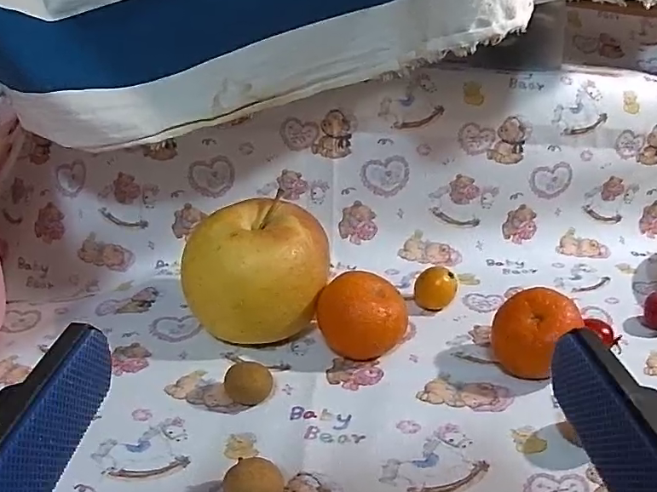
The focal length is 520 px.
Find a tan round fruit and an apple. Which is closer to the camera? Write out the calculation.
Tan round fruit: at (251, 482), depth ≈ 17.3 cm
Apple: at (256, 263), depth ≈ 26.8 cm
Depths: 17.3 < 26.8
Answer: tan round fruit
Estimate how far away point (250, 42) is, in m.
0.325
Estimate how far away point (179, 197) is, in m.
0.395
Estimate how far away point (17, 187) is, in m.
0.411
